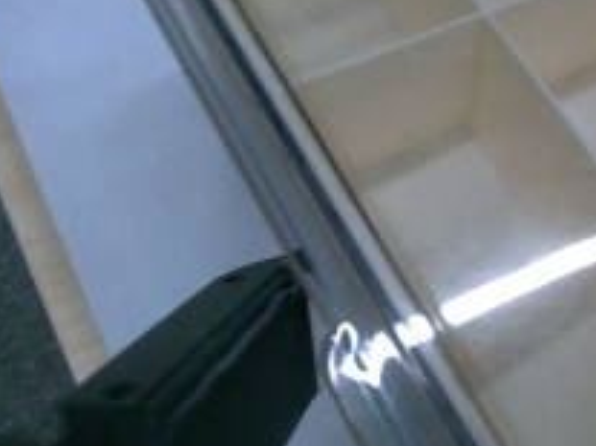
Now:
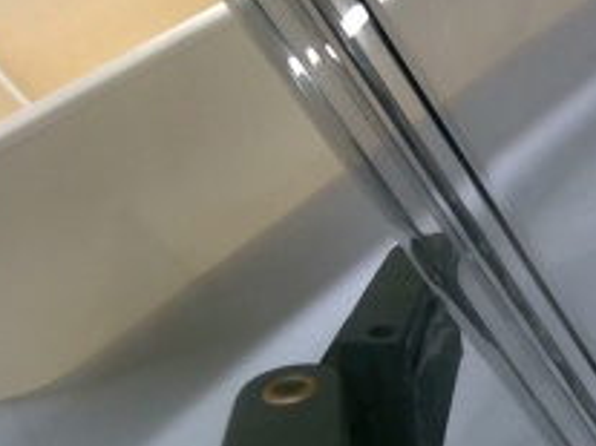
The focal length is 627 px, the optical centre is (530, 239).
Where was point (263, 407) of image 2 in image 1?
on the gripper
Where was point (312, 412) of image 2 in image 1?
on the gripper
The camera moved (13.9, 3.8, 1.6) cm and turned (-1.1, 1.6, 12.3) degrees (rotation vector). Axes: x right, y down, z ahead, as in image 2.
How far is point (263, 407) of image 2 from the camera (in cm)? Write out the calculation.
Same point in image 1: it moves with the camera, so can't triangulate
Depth ≈ 6.4 cm
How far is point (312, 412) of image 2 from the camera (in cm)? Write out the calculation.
Same point in image 1: it moves with the camera, so can't triangulate
Depth ≈ 6.3 cm
